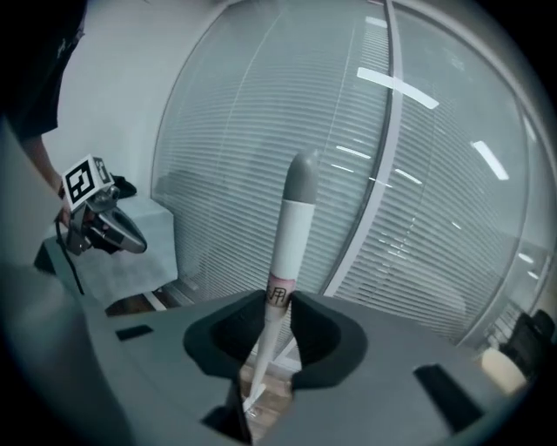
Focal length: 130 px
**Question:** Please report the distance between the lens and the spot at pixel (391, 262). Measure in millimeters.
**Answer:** Roughly 340 mm

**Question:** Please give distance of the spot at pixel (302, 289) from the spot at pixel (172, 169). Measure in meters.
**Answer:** Roughly 0.828 m

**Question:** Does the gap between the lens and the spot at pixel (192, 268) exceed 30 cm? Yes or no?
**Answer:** Yes

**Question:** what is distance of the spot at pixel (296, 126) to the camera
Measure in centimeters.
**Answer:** Roughly 35.7 cm

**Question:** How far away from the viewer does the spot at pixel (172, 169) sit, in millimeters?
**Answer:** Roughly 538 mm

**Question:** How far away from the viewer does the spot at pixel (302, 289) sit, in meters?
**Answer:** Roughly 0.461 m

